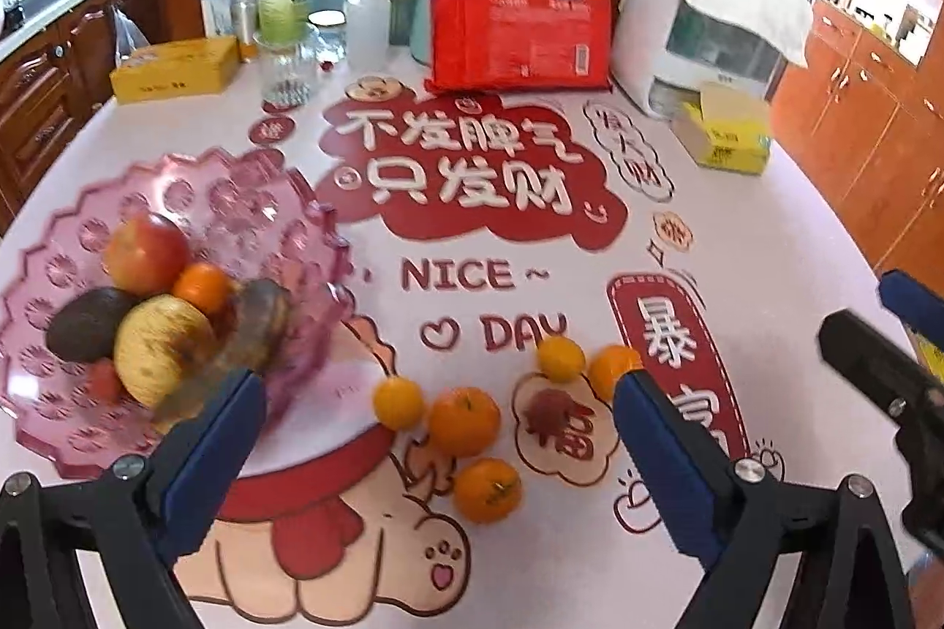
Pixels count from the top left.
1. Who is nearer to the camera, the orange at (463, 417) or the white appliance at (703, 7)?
orange
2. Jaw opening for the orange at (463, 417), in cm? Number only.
4.3
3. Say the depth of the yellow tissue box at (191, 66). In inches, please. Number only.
20.0
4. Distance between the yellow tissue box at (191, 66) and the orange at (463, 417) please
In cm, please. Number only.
55.4
